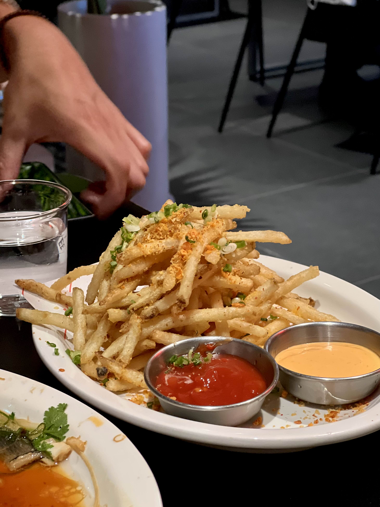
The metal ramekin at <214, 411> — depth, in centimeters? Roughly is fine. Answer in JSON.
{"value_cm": 41}
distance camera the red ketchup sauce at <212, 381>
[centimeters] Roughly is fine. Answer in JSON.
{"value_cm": 44}
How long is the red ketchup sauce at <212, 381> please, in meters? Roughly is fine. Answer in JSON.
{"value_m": 0.05}
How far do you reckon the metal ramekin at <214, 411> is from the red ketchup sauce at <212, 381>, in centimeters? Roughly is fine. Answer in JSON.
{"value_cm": 3}
